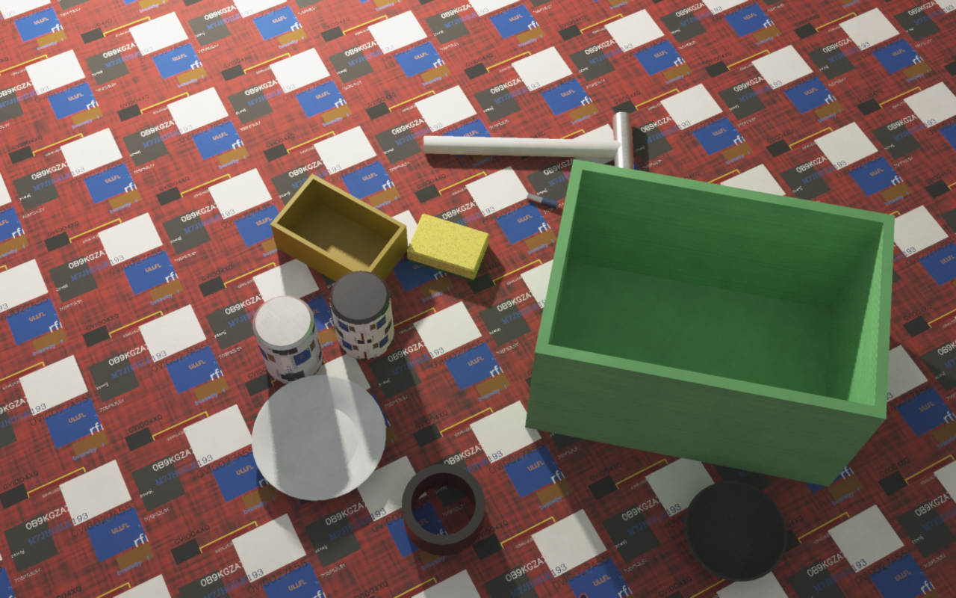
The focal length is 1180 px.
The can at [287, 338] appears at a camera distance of 1.41 m.
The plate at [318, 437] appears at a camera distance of 1.46 m.
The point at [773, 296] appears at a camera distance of 1.56 m.
